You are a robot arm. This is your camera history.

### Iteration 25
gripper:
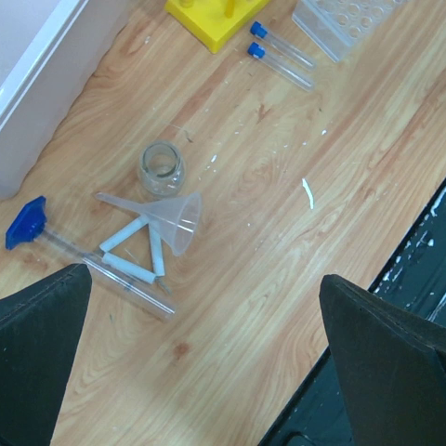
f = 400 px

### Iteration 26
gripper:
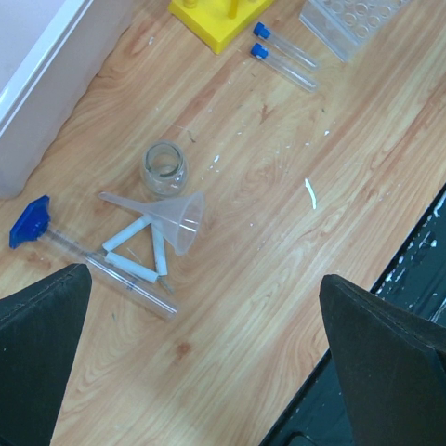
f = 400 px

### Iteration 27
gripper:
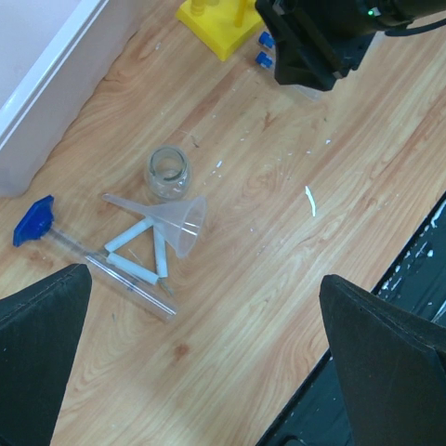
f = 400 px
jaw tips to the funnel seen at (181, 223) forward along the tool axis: 165 millimeters
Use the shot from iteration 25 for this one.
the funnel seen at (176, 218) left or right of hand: left
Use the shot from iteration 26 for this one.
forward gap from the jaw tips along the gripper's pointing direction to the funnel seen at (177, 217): 175 millimeters
